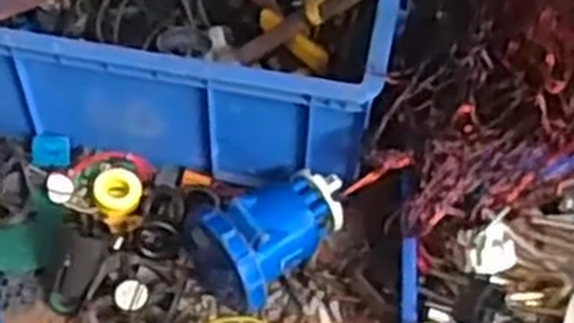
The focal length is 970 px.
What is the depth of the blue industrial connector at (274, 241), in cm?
89.6
